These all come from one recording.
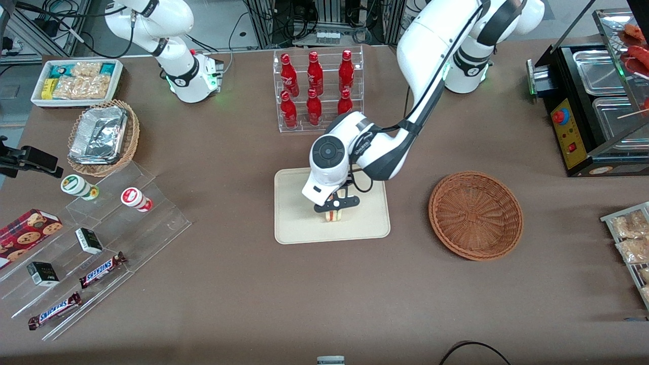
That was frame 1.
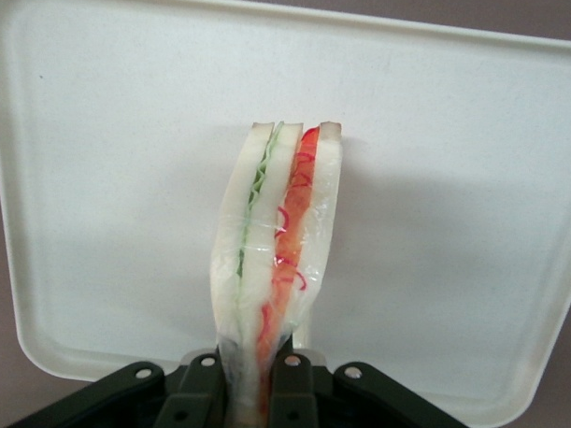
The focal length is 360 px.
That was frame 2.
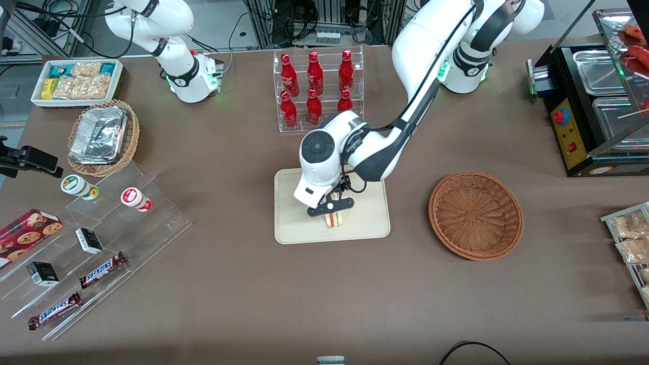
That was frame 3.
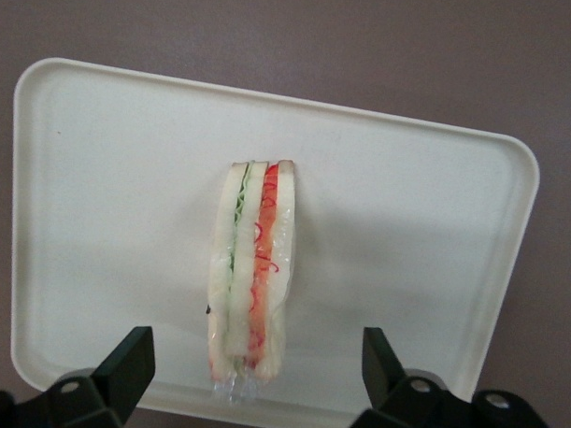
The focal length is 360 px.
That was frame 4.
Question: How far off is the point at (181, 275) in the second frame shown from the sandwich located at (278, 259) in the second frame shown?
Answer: ~0.140 m

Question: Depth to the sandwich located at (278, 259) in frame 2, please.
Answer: ~0.138 m

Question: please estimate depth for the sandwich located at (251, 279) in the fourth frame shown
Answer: ~0.218 m

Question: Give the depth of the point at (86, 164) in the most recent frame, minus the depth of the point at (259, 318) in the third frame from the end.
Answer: 0.141 m

